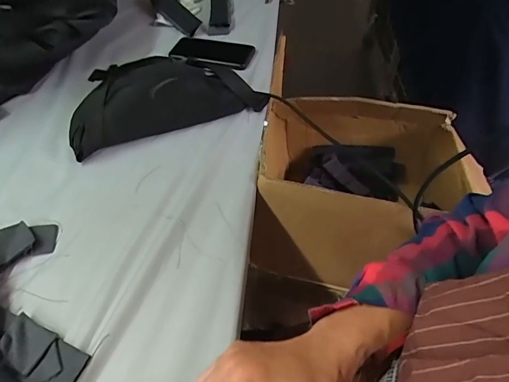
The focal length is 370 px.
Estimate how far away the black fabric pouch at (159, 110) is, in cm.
61.1
